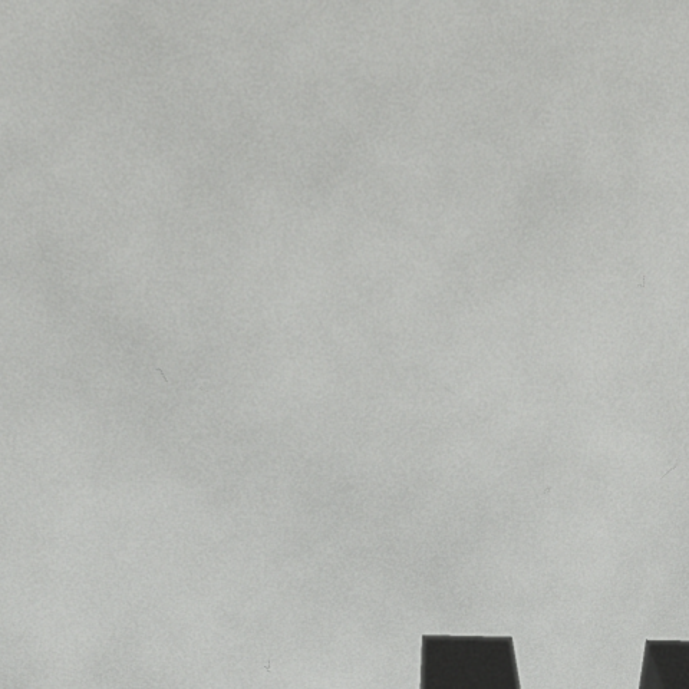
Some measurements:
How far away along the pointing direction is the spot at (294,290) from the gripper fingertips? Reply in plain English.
Looks like 11.7 centimeters.

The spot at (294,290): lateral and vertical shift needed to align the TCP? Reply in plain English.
Just 4.5 centimeters to the left and 1.2 centimeters up.

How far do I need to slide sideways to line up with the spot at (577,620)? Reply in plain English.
Probably 2.7 centimeters to the right.

